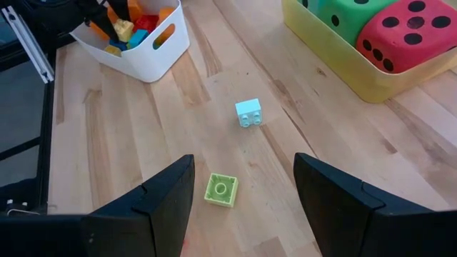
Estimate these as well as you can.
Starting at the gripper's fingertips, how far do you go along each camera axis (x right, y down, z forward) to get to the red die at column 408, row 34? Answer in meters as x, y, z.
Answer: (0.193, -0.122, 0.148)
